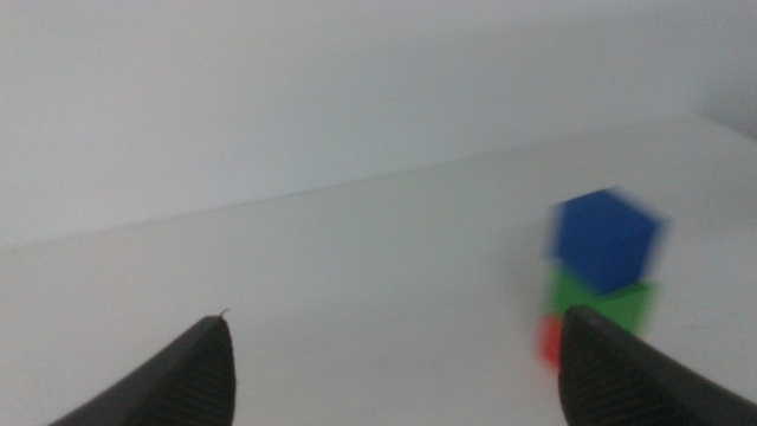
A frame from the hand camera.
How much is the width of the blue cube at pixel (608, 231)? 2.6 in
Work out how far the green cube at pixel (621, 305) is from the camera's viewpoint. 15.0 in
